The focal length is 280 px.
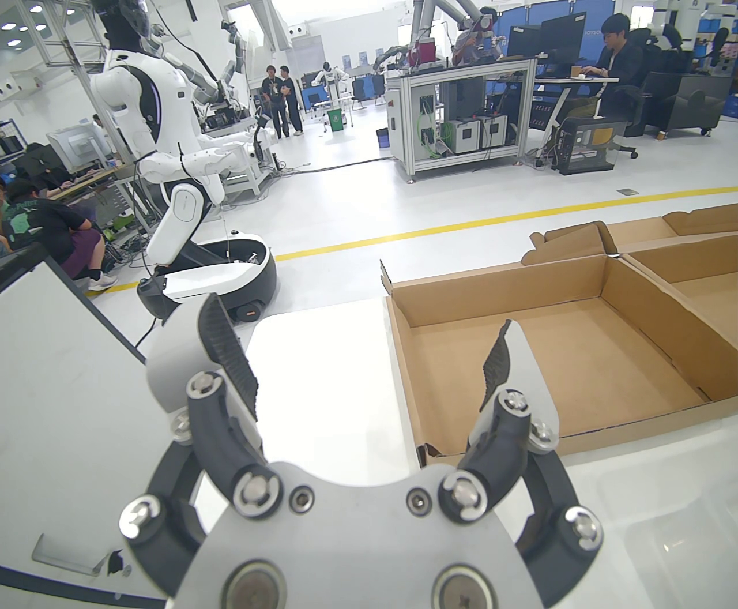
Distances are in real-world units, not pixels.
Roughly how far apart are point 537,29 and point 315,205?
2.604 metres

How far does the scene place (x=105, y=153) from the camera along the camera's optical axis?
309.5 centimetres

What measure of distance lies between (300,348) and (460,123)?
3.144m

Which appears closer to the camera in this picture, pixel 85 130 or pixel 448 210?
pixel 448 210

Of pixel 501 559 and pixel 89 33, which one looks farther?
pixel 89 33

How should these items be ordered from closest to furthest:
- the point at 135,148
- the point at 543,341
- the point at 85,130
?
the point at 543,341 < the point at 135,148 < the point at 85,130

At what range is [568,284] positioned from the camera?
38.7cm

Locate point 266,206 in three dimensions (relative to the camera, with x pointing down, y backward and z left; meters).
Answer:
(-1.163, -3.114, 1.070)

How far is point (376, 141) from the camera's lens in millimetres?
4475

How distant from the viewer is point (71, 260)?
1.980 meters

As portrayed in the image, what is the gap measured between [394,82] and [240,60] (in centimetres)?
245.6

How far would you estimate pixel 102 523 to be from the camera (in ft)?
1.309

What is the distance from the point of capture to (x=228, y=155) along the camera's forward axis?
1023 mm

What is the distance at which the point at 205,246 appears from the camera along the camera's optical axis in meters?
1.684

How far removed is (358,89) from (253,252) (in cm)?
577.2

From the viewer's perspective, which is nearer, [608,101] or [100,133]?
[608,101]

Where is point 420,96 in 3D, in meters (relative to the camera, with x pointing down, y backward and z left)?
(-2.006, -2.527, -0.567)

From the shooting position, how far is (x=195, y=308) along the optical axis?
91mm

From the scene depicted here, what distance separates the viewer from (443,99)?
279.6cm

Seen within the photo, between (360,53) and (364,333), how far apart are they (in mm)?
6406

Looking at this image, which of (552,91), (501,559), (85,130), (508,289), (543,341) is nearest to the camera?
(501,559)

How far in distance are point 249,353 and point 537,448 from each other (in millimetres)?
426

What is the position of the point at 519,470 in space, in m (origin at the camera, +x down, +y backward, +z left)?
(0.040, -0.067, -0.040)
